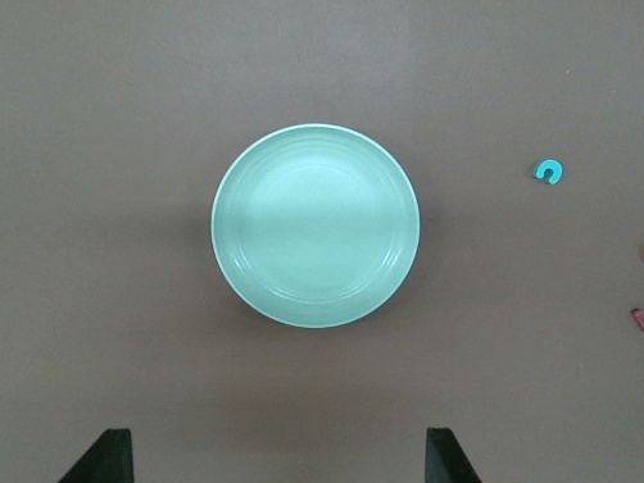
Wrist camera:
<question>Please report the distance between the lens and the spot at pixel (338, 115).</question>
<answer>47.3 cm</answer>
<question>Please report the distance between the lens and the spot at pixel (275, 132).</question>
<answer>44.8 cm</answer>
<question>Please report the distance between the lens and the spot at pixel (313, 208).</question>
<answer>48.8 cm</answer>
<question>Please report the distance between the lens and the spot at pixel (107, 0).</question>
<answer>44.4 cm</answer>
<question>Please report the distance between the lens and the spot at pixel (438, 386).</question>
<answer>54.0 cm</answer>
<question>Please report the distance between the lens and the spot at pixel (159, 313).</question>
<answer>51.3 cm</answer>
